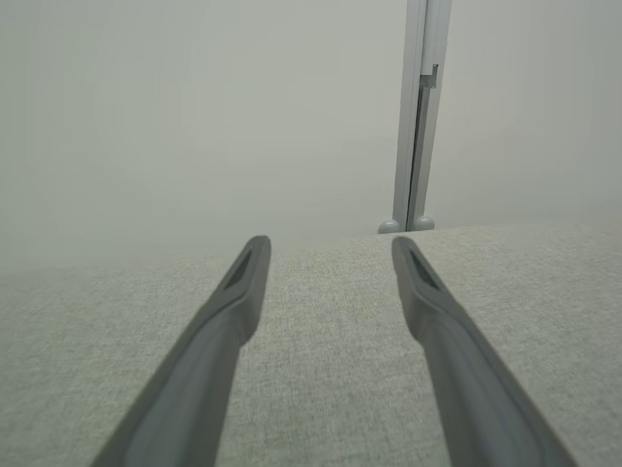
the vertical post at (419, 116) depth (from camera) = 0.50 meters
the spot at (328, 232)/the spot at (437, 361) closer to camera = the spot at (437, 361)
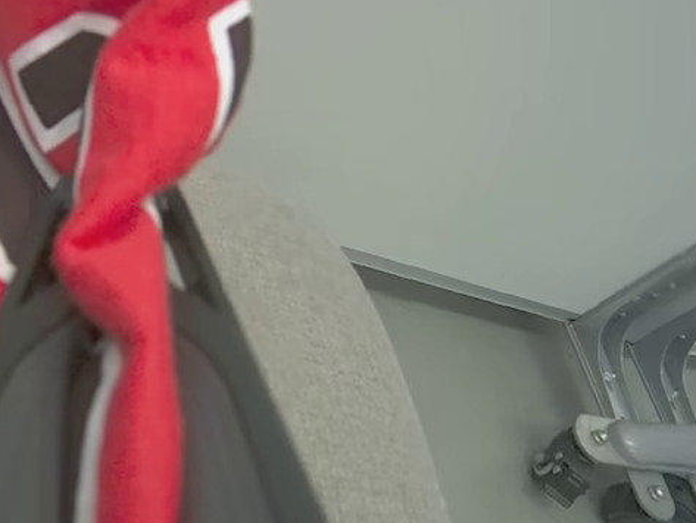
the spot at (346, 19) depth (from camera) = 0.54 meters
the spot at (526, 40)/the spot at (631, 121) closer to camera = the spot at (526, 40)
